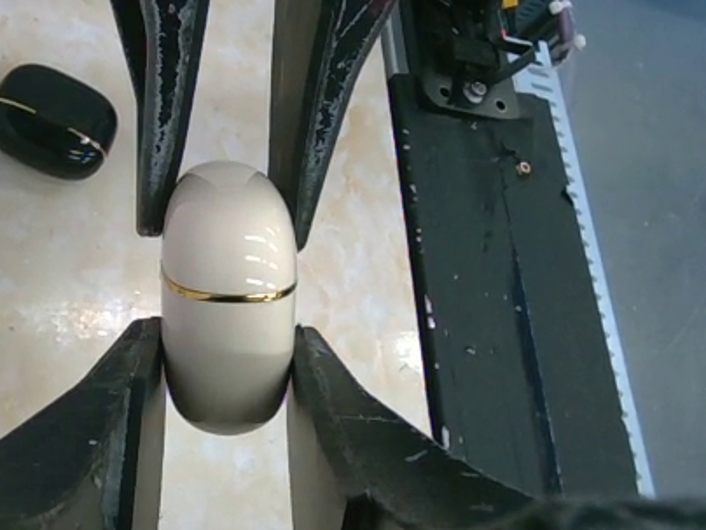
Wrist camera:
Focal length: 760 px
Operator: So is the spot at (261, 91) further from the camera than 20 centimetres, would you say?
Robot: yes
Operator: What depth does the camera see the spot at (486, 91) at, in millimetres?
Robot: 466
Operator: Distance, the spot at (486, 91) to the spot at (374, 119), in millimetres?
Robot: 81
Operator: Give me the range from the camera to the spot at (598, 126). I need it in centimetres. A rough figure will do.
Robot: 52
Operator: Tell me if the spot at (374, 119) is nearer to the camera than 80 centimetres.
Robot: yes
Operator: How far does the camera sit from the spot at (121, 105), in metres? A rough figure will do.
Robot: 0.34
